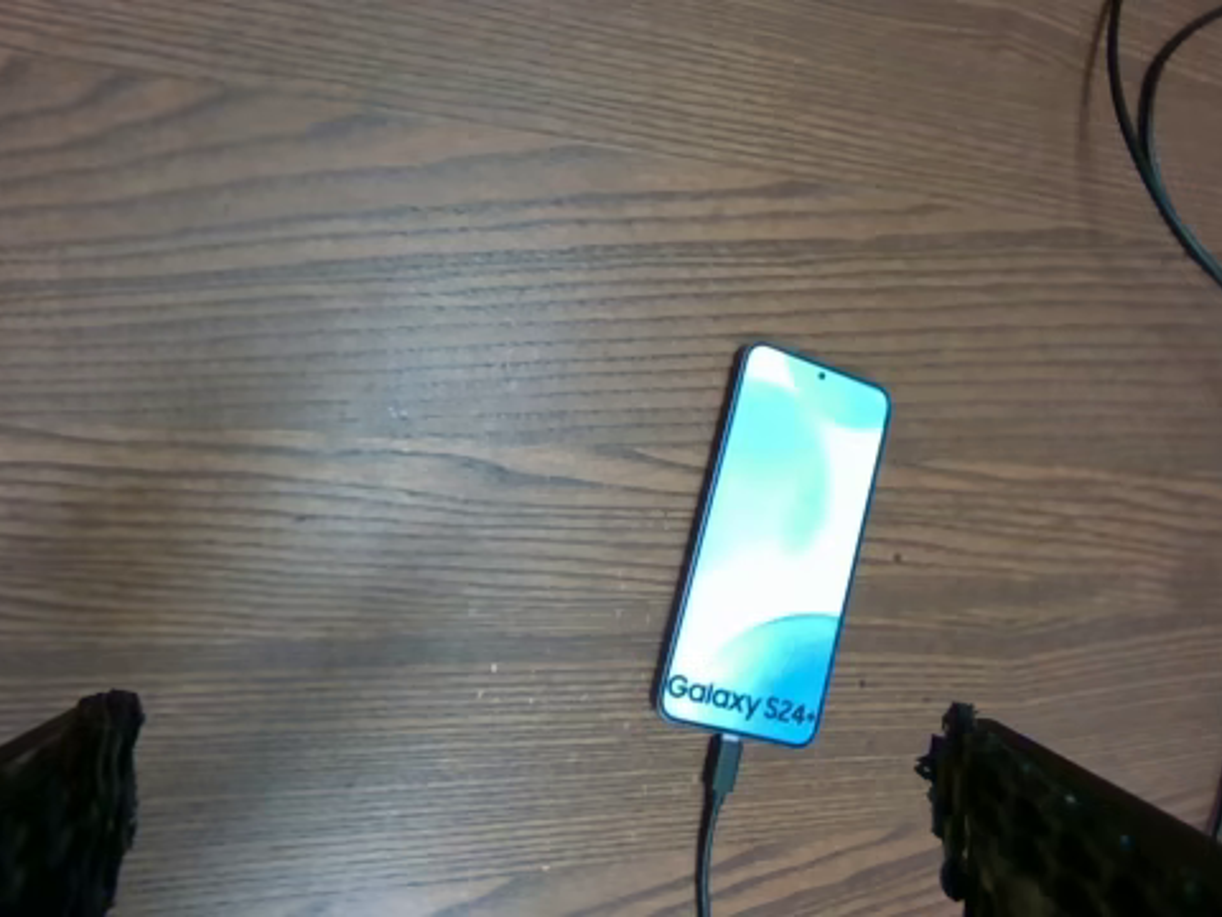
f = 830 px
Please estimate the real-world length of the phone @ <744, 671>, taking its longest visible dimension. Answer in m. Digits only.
0.156
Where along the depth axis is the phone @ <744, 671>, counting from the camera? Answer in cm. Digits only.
33.2
